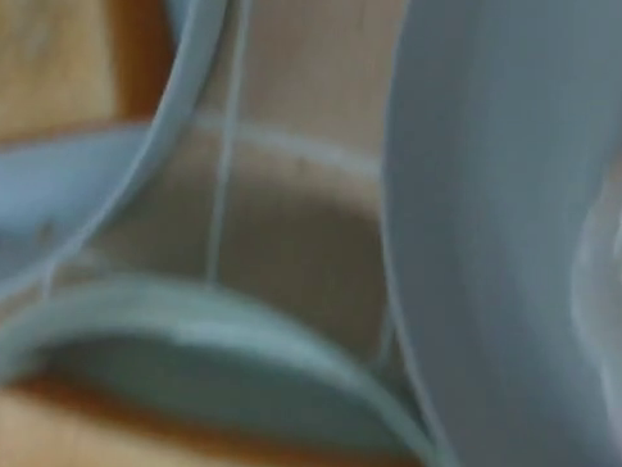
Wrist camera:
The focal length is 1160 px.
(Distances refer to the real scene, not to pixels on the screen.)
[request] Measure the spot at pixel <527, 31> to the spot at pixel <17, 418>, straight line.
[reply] 15.0 cm
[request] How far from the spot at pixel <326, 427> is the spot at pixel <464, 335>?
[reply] 4.5 cm
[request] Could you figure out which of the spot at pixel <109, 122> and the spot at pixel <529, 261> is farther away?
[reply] The spot at pixel <109, 122>
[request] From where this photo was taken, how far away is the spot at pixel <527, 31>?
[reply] 21.7 cm
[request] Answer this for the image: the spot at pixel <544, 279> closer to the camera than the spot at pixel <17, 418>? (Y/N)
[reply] Y
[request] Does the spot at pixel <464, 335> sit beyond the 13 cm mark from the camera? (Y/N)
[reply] Y
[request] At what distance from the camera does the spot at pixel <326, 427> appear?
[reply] 25.4 cm
